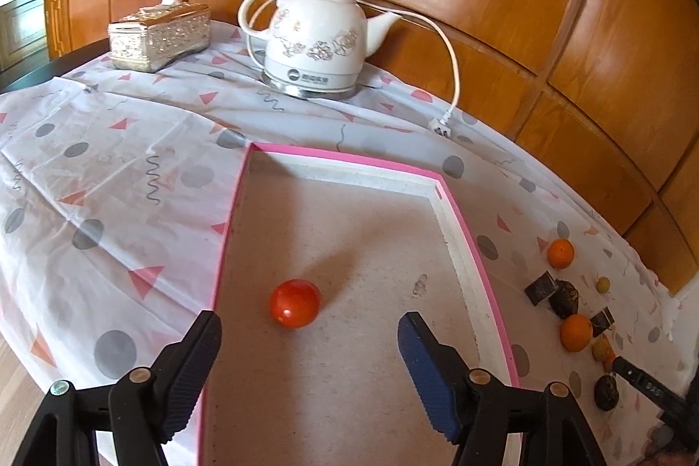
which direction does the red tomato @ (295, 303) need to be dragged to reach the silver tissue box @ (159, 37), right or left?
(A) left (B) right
(A)
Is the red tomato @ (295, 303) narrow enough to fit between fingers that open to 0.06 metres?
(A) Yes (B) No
(A)
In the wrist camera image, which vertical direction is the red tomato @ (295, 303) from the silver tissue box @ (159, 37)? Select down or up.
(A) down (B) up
(A)
